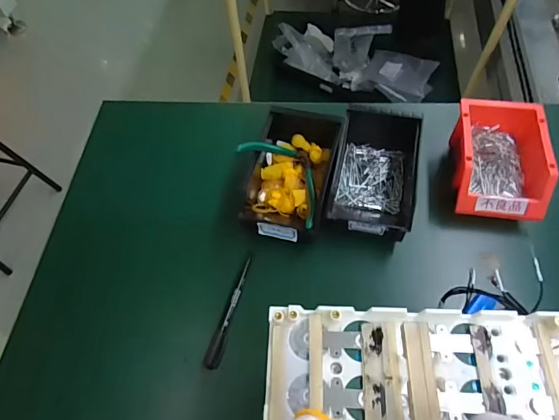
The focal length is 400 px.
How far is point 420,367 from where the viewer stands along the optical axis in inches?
12.11

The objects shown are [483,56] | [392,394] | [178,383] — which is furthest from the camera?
[483,56]

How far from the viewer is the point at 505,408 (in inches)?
11.48

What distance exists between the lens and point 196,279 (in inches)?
24.29

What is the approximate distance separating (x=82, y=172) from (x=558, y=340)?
2.028 feet

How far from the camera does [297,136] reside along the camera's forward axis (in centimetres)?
57.1

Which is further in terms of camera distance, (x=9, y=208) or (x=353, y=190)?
(x=9, y=208)

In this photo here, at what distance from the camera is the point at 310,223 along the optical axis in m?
0.491

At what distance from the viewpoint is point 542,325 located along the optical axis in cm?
31.6

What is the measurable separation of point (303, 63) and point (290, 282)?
1.252 m

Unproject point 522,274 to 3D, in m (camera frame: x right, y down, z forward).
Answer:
(0.330, 0.087, 0.541)

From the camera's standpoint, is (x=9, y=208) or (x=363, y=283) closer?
(x=363, y=283)

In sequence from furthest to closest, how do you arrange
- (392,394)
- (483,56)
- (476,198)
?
(483,56), (476,198), (392,394)

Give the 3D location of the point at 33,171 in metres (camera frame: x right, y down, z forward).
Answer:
(-0.908, -0.143, 1.471)

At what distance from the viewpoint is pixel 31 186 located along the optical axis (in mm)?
1448

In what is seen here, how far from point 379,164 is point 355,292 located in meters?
0.192

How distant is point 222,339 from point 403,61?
4.819ft

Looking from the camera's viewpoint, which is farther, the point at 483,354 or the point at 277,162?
the point at 277,162

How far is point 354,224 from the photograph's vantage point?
0.508 metres

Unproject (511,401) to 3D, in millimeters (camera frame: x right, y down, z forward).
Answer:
(172, 141, 295)

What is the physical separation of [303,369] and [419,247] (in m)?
0.289

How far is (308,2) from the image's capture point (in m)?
2.343

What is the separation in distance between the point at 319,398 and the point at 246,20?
2.404 m
